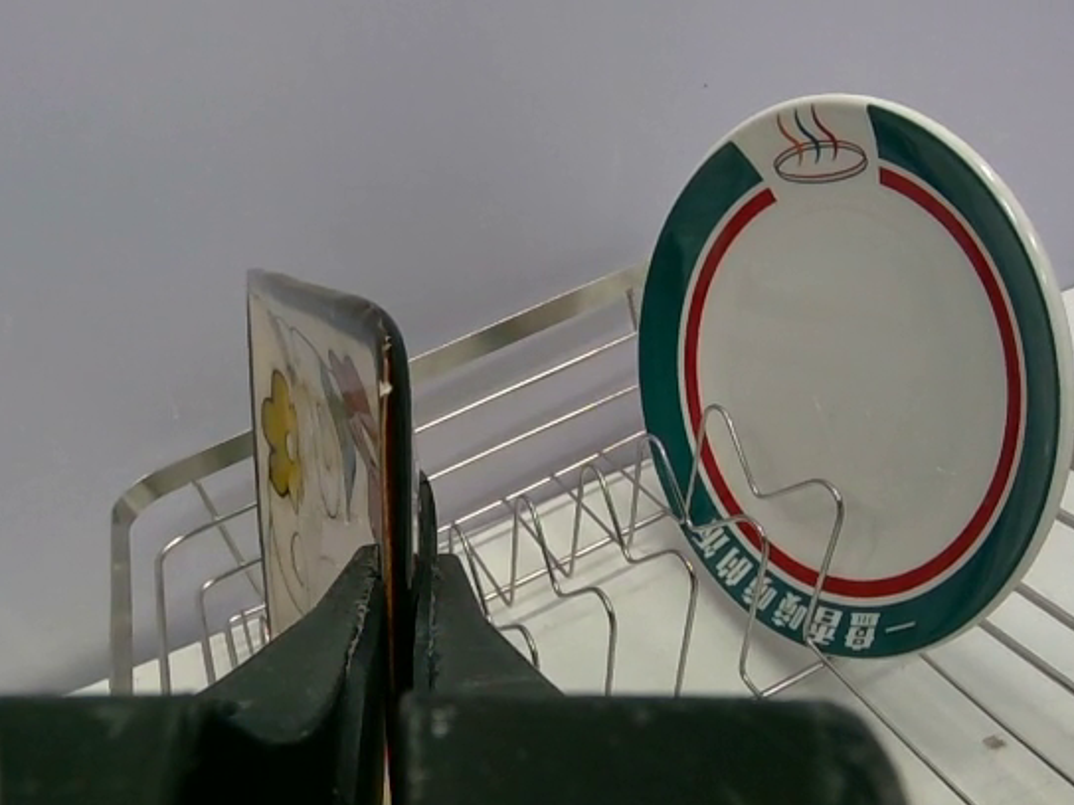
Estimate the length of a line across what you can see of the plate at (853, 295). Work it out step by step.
Physical size ≈ 18.9 cm
Edges: (792, 102), (921, 647)
Size in pixels = √((921 − 792)² + (647 − 102)²) = 560 px
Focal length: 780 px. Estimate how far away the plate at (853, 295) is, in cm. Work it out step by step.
Depth = focal length × physical size ÷ size in pixels = 780 × 18.9 ÷ 560 = 26.3 cm
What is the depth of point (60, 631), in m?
0.419
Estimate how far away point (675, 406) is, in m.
0.369
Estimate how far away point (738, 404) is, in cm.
33.6
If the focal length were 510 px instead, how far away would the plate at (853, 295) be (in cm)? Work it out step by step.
Depth = focal length × physical size ÷ size in pixels = 510 × 18.9 ÷ 560 = 17.2 cm
